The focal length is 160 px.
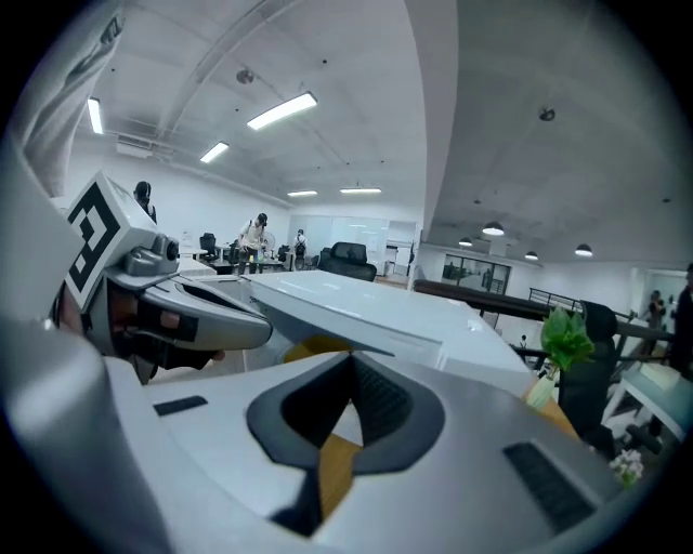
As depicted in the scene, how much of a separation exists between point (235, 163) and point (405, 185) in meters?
5.04

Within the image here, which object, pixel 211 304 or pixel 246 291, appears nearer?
pixel 211 304

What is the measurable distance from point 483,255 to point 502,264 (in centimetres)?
81.3

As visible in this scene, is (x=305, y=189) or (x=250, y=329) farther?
(x=305, y=189)

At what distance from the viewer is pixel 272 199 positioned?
5048mm

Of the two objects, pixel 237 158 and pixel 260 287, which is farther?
pixel 237 158

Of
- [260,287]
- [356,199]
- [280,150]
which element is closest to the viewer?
[260,287]

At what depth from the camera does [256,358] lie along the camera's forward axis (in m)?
0.30

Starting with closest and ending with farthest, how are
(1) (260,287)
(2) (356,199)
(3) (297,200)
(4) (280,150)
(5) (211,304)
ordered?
(5) (211,304), (1) (260,287), (4) (280,150), (2) (356,199), (3) (297,200)

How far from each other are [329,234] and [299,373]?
5276 millimetres

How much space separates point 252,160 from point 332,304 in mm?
5570

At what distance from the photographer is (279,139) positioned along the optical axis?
2.92 metres

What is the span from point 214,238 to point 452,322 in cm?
532.7

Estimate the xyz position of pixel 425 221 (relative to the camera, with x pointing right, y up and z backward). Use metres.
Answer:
(1.670, 1.134, -3.436)

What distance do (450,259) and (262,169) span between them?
690.6cm

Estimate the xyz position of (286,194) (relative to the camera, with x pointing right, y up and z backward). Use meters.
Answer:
(-2.431, 2.867, -5.497)

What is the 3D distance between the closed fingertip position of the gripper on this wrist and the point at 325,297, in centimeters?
13.8

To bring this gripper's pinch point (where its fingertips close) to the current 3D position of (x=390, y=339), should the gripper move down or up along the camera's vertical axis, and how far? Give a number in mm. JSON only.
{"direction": "down", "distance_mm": 23}

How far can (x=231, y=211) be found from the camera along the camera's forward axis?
13.126 ft

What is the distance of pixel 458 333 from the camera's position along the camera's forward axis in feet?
0.53

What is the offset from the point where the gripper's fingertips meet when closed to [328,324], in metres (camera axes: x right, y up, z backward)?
(-0.023, -0.016, -0.097)

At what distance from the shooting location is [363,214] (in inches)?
189.60

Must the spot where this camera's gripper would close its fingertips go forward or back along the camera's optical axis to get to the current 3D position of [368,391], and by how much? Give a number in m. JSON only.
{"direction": "back", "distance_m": 0.021}

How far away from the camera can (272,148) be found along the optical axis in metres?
3.28

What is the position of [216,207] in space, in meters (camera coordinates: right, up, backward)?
(-3.778, 1.780, -3.580)

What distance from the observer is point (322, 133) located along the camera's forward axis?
2.76m

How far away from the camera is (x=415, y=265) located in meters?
4.33
